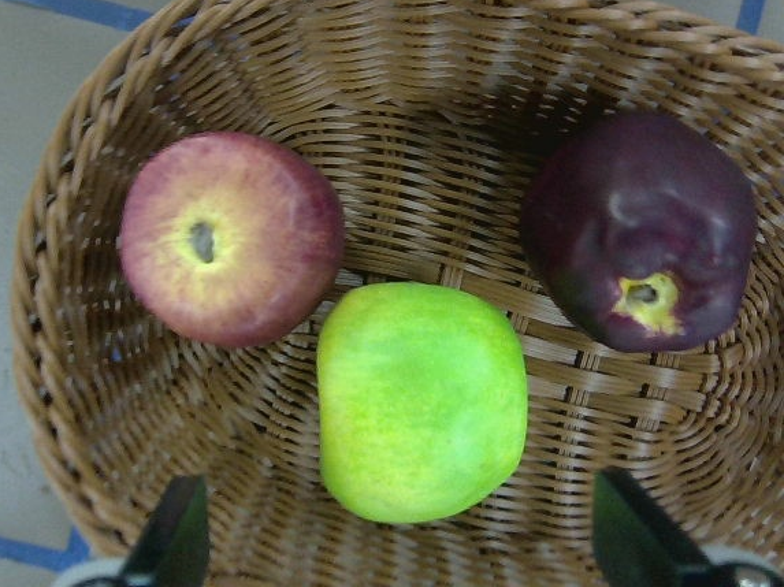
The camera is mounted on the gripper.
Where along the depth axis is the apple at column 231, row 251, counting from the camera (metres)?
0.193 m

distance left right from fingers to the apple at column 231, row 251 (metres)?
0.048 m left

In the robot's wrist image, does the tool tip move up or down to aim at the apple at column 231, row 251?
up

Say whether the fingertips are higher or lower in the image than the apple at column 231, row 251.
lower

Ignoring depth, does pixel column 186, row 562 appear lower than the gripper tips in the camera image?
yes

